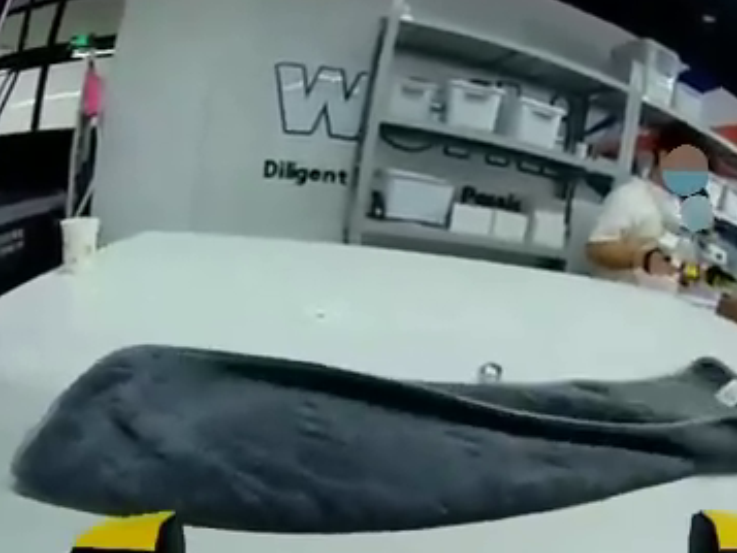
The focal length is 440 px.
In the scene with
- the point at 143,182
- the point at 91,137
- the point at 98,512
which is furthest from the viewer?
the point at 143,182

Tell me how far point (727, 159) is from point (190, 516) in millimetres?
4127

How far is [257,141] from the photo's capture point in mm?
2612

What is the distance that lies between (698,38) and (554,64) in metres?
1.79

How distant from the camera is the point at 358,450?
0.864 feet

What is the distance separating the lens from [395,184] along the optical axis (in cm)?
240.7

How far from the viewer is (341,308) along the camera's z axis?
59.4 cm

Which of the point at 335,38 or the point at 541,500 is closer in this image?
the point at 541,500

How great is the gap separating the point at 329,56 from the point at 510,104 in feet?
3.86

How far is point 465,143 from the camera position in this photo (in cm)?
278.2

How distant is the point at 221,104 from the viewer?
2504 millimetres

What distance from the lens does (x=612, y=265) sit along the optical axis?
140.5 centimetres

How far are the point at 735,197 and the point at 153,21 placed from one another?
14.294 feet

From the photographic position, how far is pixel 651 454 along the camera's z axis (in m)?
0.27

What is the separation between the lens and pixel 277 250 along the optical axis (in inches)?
37.62

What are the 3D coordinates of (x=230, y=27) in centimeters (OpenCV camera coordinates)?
(-92.6, -159.1, 238.0)

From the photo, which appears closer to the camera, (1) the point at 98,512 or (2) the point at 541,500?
(1) the point at 98,512

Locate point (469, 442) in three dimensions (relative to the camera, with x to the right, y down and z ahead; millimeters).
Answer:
(69, 115, 284)

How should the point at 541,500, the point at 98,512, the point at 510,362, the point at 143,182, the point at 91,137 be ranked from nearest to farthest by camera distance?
the point at 98,512
the point at 541,500
the point at 510,362
the point at 91,137
the point at 143,182

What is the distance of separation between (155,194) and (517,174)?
2405mm

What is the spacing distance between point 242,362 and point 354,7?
2847 millimetres

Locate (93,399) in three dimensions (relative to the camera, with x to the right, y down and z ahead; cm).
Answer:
(-20.2, 8.0, 26.3)

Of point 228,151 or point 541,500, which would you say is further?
point 228,151
